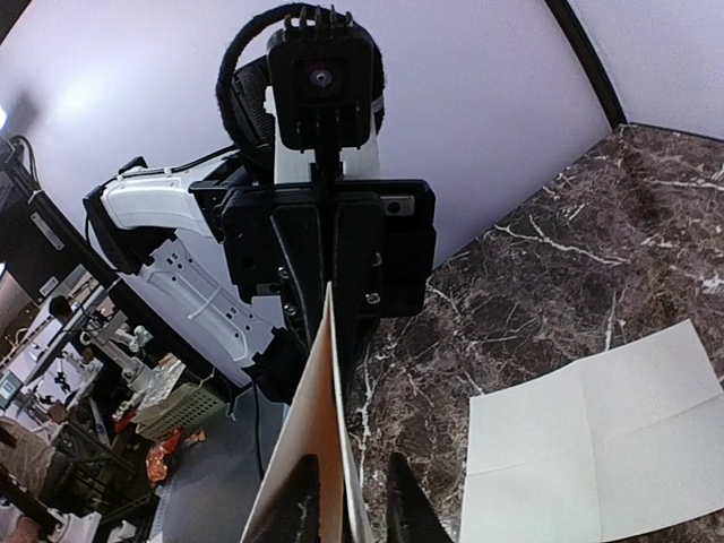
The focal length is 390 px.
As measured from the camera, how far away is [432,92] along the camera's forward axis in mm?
603

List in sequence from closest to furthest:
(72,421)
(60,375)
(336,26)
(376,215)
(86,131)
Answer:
(336,26) → (376,215) → (86,131) → (72,421) → (60,375)

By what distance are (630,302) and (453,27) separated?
0.516 meters

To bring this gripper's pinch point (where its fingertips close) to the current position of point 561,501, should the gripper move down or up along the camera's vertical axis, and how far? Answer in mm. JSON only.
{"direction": "down", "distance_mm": 139}

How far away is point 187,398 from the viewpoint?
773 mm

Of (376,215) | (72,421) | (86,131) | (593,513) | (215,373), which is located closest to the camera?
(376,215)

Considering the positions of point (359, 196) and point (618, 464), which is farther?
point (618, 464)

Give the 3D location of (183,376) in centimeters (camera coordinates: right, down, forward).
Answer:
(-36.4, 22.5, 76.8)

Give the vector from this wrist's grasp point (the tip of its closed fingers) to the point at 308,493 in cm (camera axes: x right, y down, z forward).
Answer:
(-0.9, -0.6, -2.3)

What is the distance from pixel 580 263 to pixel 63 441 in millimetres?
3411

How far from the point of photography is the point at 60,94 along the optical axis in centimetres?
53.3

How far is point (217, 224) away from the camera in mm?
298

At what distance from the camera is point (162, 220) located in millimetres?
343

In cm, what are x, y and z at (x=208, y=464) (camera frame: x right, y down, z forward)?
(-27.6, 37.1, 65.3)

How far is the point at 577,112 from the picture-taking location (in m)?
0.630

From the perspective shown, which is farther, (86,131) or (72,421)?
(72,421)

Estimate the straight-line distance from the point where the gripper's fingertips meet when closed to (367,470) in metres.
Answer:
0.381

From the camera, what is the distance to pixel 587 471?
257 mm

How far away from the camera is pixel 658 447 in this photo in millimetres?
224

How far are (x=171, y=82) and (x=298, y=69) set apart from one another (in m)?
0.583

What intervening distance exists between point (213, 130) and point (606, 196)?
0.641m

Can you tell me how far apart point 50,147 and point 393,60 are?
66.3 centimetres

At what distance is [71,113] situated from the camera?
0.552 meters

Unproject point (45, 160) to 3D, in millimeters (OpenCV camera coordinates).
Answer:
(-601, -221, 576)

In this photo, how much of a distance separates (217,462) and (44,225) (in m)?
0.653

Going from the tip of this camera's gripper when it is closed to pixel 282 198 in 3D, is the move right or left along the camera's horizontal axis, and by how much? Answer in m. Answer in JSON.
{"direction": "left", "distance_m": 0.031}

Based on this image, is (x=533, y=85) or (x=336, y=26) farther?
(x=533, y=85)
